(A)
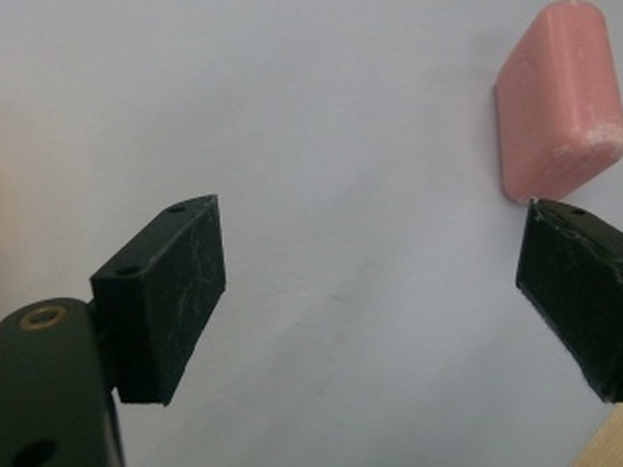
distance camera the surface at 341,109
approximately 21.0 cm
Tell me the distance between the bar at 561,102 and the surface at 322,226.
approximately 10.9 cm
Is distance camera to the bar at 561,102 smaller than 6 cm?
no
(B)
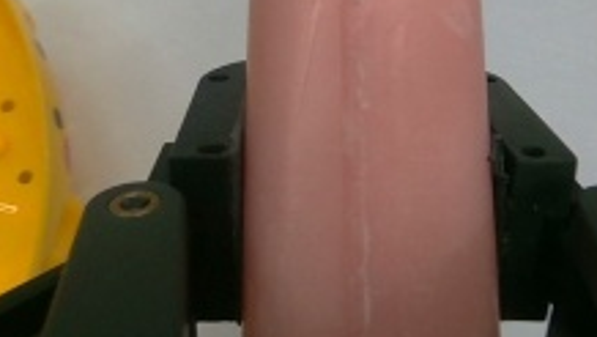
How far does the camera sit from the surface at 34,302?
approximately 7.3 cm
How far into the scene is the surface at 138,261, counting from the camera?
approximately 6.7 cm
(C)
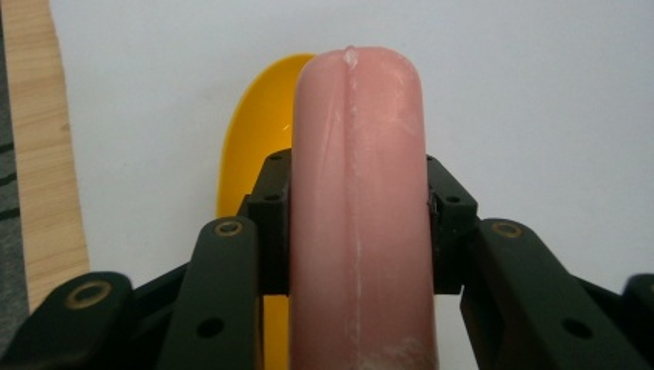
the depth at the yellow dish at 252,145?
approximately 13.3 cm
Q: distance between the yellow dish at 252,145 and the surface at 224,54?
approximately 8.9 cm
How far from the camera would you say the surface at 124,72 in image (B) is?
approximately 20.7 cm
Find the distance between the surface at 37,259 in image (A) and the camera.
approximately 18.0 cm
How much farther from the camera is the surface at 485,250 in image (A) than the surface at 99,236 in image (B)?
11.6 cm
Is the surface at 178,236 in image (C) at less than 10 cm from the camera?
no
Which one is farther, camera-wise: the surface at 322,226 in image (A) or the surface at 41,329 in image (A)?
the surface at 322,226 in image (A)
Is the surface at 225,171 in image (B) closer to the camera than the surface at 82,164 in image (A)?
yes
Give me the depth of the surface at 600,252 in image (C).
approximately 17.2 cm
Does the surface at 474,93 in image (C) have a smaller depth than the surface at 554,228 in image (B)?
no
